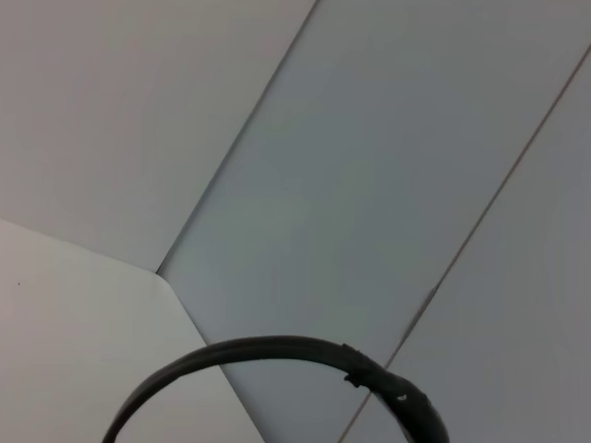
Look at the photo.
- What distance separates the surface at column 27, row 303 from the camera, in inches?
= 21.0
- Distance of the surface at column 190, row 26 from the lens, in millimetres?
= 674
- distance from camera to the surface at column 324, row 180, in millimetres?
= 615
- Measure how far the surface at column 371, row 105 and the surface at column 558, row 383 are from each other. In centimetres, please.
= 32.0
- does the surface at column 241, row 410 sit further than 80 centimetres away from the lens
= no
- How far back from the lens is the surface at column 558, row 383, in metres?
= 0.382
